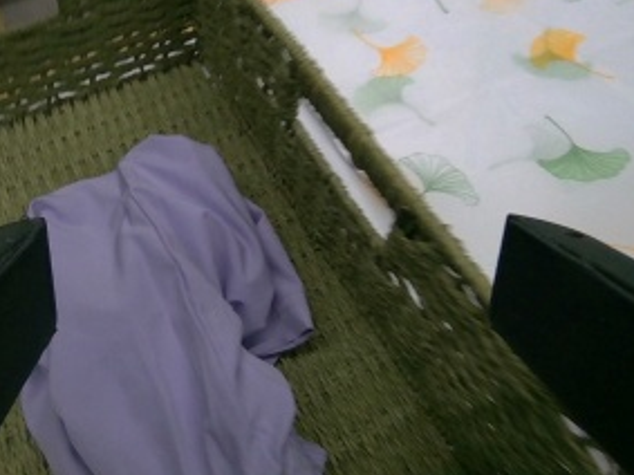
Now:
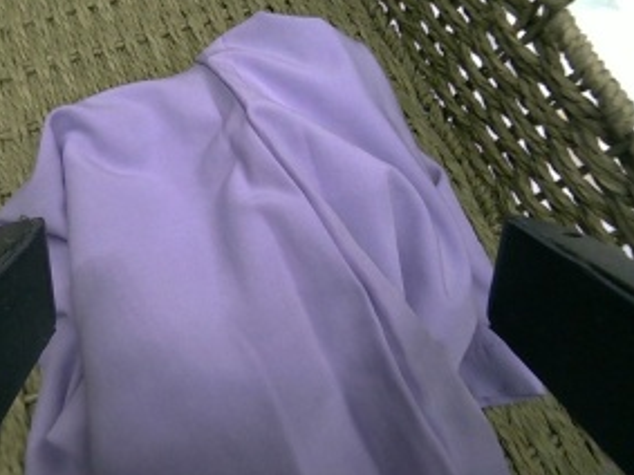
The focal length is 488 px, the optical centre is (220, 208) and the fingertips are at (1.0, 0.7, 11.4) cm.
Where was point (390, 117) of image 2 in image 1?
[221, 184]
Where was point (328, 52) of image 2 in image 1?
[184, 153]
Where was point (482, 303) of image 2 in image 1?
[284, 281]
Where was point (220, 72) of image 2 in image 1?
[122, 171]
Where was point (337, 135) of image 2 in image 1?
[184, 196]
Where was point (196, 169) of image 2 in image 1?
[108, 222]
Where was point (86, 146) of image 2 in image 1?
[51, 217]
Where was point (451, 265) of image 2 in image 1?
[251, 261]
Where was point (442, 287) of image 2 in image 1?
[242, 272]
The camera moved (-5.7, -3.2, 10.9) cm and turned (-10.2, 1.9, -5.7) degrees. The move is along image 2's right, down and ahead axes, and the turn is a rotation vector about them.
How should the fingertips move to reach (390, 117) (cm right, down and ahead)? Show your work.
Match in image 1: (221, 184)
Lens distortion: small
With the camera's turn undone = (221, 184) rotated by (10.2, -1.9, 5.7) degrees = (211, 95)
Shift in x = 211 - 390 = -179 px
Pixels from centre = 211 - 220 = -9 px
Depth = (focal length × move right - pixels from centre × move ahead) / shift = (488 × (-5.7) - (-9) × 10.9) / (-179) = (-2781.6 - (-98.1)) / (-179) = -2683.5 / (-179) = 15.0 cm
Right of the camera = (x - centre x) × depth / focal length = (390 - 220) × 15.0 / 488 = 5.2 cm
Down from the camera = (y - centre y) × depth / focal length = (117 - 208) × 15.0 / 488 = -2.8 cm
From the fingertips = (right, down, depth) - fingertips = (5.2, -2.8, 15.0) - (1.0, 0.7, 11.4) = (4.2, -3.5, 3.6) cm
Is that point where the fingertips would close? no
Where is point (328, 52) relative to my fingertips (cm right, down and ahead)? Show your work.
Match in image 1: (184, 153)
Lens distortion: small
With the camera's turn undone = (184, 153) rotated by (10.2, -1.9, 5.7) degrees = (176, 58)
Shift in x = 176 - 328 = -152 px
Pixels from centre = 176 - 220 = -44 px
Depth = (focal length × move right - pixels from centre × move ahead) / shift = (488 × (-5.7) - (-44) × 10.9) / (-152) = (-2781.6 - (-479.6)) / (-152) = -2302 / (-152) = 15.1 cm
Right of the camera = (x - centre x) × depth / focal length = (328 - 220) × 15.1 / 488 = 3.3 cm
Down from the camera = (y - centre y) × depth / focal length = (52 - 208) × 15.1 / 488 = -4.8 cm
From the fingertips = (right, down, depth) - fingertips = (3.3, -4.8, 15.1) - (1.0, 0.7, 11.4) = (2.3, -5.5, 3.7) cm
Is that point where the fingertips would close? no
